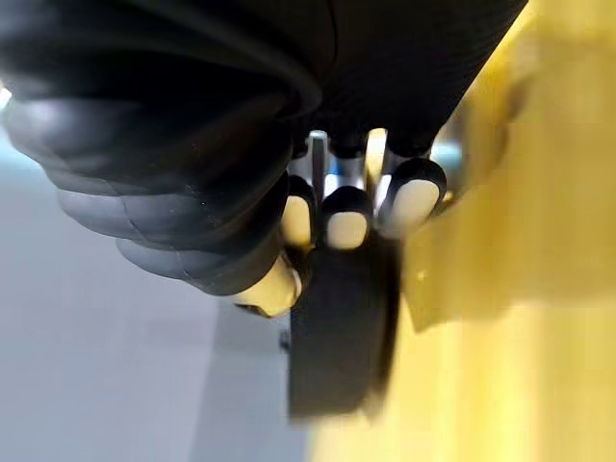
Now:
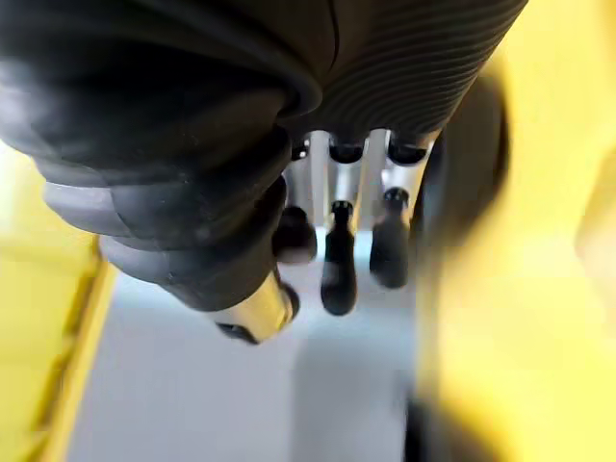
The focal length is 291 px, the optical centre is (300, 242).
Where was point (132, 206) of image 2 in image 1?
on the gripper
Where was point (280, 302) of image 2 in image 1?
on the gripper
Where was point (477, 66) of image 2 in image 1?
on the gripper
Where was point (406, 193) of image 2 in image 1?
moved
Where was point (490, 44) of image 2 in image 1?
on the gripper
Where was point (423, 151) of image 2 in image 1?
on the gripper
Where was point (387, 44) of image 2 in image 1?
on the gripper
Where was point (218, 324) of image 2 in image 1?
on the gripper
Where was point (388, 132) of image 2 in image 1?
on the gripper
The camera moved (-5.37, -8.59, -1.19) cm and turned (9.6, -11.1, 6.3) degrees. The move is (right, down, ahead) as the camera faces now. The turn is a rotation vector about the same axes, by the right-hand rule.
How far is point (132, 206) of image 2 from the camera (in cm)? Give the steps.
Match in image 1: it moves with the camera, so can't triangulate
Depth: about 5.3 cm
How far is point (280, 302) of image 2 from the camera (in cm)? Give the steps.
Match in image 1: it moves with the camera, so can't triangulate
Depth: about 10.8 cm
